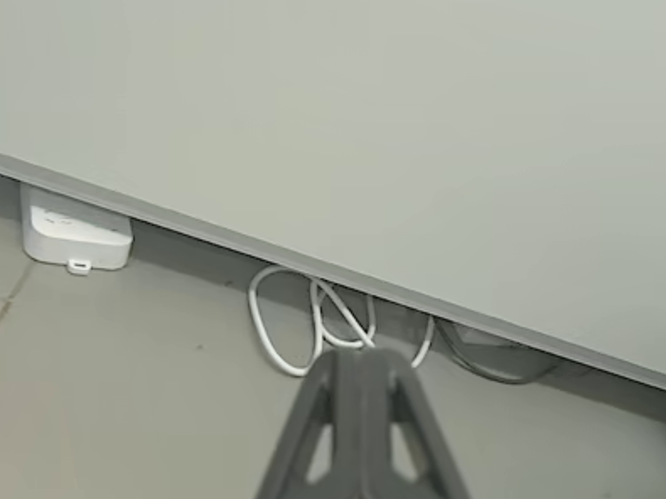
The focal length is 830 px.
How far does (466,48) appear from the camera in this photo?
2.160 ft

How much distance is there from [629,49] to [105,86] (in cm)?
41.9

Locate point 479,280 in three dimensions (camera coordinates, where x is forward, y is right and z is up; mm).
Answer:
(792, 141, -30)

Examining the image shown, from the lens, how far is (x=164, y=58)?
2.190ft

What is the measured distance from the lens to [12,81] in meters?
0.683

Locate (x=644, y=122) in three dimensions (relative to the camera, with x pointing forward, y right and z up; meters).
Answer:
(0.692, 0.262, 0.108)

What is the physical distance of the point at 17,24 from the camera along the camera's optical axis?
0.654m

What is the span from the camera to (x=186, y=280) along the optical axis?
809 millimetres

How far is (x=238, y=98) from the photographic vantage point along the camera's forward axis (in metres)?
0.687

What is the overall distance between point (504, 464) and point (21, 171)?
20.32 inches

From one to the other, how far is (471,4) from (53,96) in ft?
1.115

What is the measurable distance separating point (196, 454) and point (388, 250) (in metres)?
0.257

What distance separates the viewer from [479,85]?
675 mm

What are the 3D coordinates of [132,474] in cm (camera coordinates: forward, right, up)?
(61.5, -15.1, -16.9)

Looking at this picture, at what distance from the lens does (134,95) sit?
687mm

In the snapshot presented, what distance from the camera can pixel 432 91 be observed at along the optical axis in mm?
679
